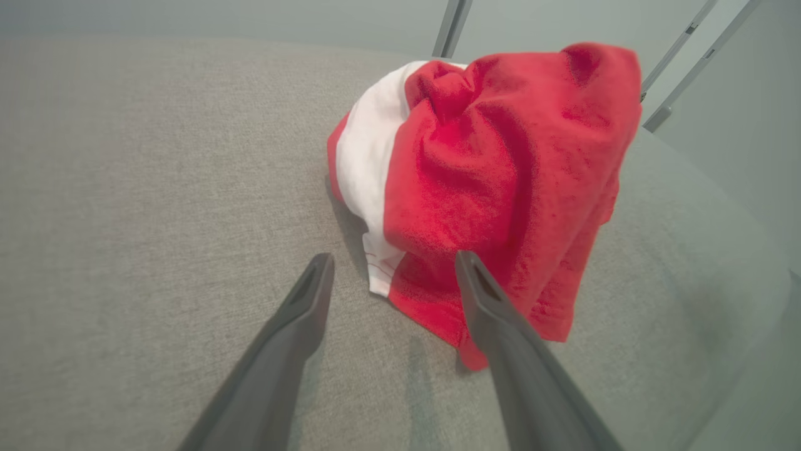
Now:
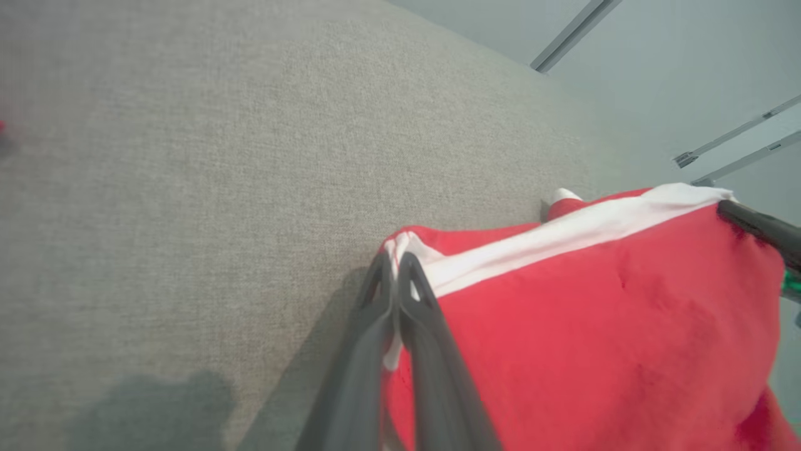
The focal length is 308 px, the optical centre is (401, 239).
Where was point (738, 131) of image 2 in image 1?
[669, 57]
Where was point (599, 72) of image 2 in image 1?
[501, 51]
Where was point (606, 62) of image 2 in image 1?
[502, 40]
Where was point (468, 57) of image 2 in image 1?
[290, 49]
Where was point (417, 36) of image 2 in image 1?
[229, 44]
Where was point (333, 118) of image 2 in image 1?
[105, 108]
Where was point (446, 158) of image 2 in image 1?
[234, 114]
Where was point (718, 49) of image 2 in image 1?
out of view
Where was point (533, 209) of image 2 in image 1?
hidden
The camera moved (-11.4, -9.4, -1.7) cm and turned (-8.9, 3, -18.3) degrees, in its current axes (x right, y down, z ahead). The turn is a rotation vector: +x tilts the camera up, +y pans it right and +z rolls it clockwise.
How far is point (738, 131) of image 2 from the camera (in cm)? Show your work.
Same point in image 1: (669, 57)
Lens distortion: too large to triangulate
Depth ≈ 102.4 cm
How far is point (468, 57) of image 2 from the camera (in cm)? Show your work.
Same point in image 1: (290, 49)
Lens distortion: small
Without the rotation = (290, 49) rotated by (8.9, -3, 18.3) degrees = (340, -62)
Disparity in x = 340 − 468 = -128 px
Pixels from centre = 340 − 401 = -61 px
Depth = (focal length × move right − pixels from centre × move ahead) / disparity = (308 × (-11.4) − (-61) × (-1.7)) / (-128) = (-3511.2 − 103.7) / (-128) = -3614.9 / (-128) = 28.2 cm
